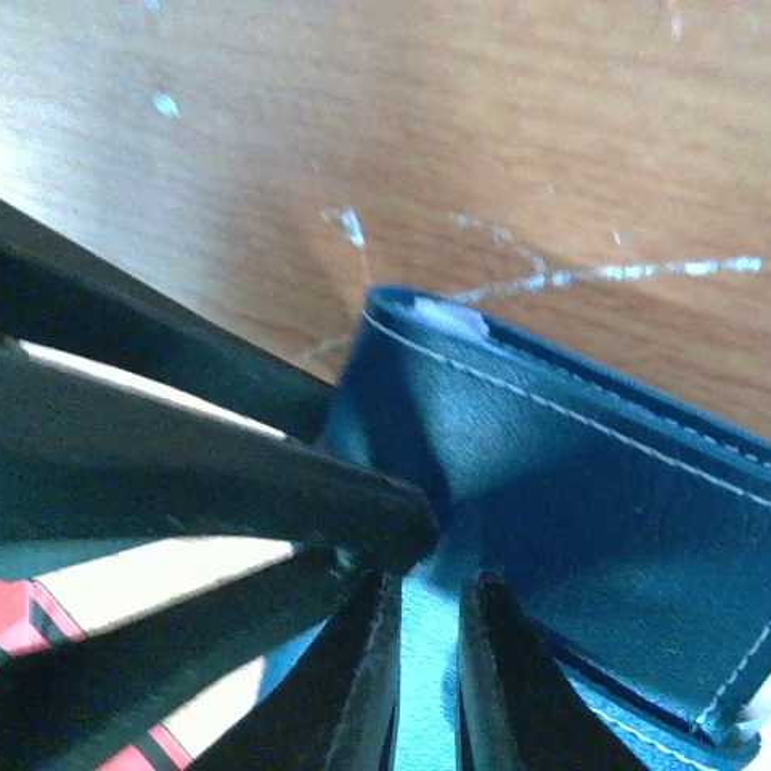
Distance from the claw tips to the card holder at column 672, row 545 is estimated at 3.5 centimeters.
